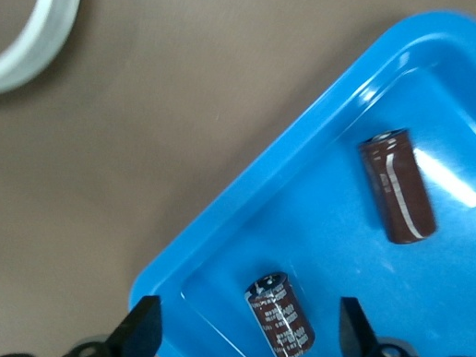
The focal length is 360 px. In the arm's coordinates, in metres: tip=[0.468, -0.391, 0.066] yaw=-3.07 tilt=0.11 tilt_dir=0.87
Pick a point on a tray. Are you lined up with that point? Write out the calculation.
Tray: at (472, 265)
Where the gripper would land: (265, 260)
Error right in the picture ≈ 0.134 m
Error up in the picture ≈ -0.002 m
Picture right, in the arm's axes = (cos(yaw), sin(yaw)) = (cos(-3.07), sin(-3.07)) = (-0.997, -0.072)
Picture up, in the arm's axes = (-sin(yaw), cos(yaw)) = (0.072, -0.997)
Move = error right × picture right + error up × picture up = 0.134 × (-0.997, -0.072) + (-0.002) × (0.072, -0.997) = (-0.134, -0.008) m
Target = tip + move = (0.468, -0.391) + (-0.134, -0.008) = (0.334, -0.399) m
Distance to move = √((-0.134)² + (-0.008)²) = 0.134 m
Lined up (within 0.02 m)? 0.134 ≥ 0.02, so no
